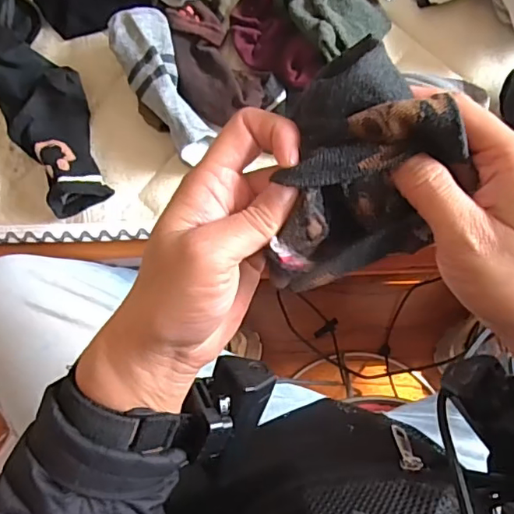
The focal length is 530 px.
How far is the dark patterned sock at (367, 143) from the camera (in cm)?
23.7
